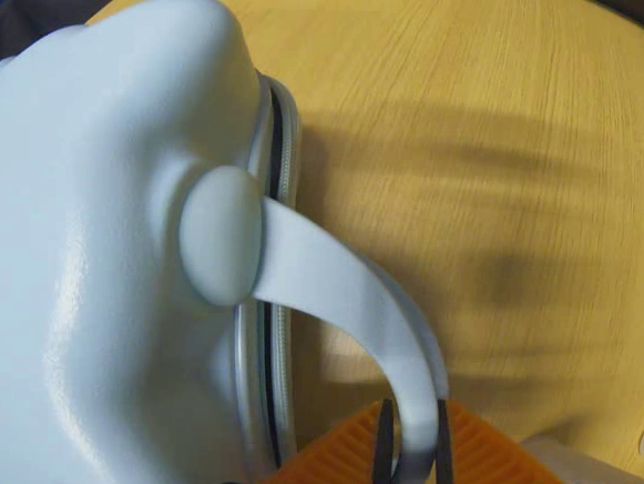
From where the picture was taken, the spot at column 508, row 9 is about 0.21 m away.
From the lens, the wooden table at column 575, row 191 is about 0.17 m away.
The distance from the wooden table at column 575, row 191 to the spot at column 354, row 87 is 0.16 m.
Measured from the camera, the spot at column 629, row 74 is 0.19 m away.
